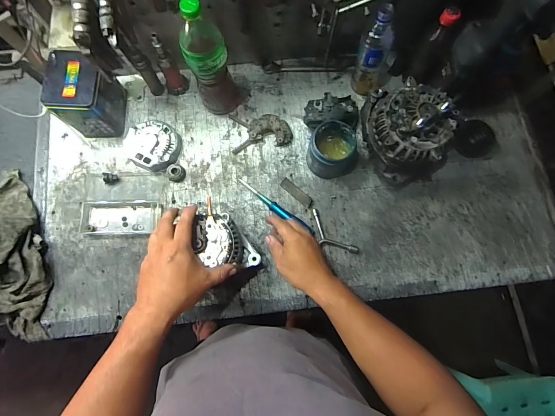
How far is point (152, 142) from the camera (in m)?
0.68
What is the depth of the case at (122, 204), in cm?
67.2
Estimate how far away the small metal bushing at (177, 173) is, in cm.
69.1
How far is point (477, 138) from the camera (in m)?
0.70
